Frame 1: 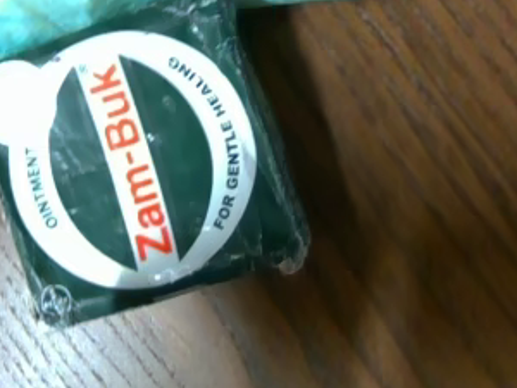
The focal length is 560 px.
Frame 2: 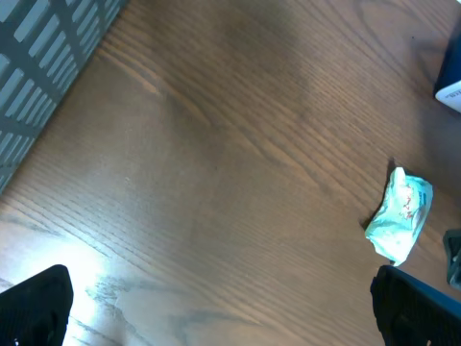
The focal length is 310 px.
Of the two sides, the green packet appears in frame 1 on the left.
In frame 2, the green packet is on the right.
